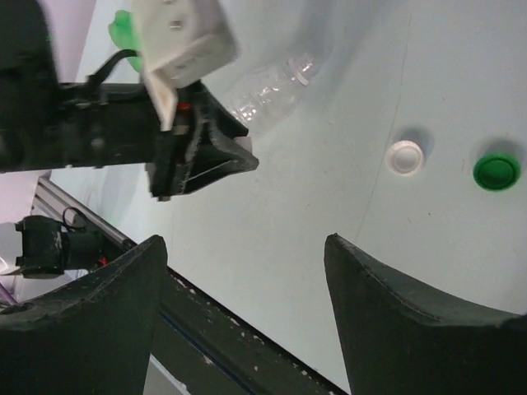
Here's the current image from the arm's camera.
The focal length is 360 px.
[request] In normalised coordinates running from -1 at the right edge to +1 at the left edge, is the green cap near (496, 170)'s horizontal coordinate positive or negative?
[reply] negative
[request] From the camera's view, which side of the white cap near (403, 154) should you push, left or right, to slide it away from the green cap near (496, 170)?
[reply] right
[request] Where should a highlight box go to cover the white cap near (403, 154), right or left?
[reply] right
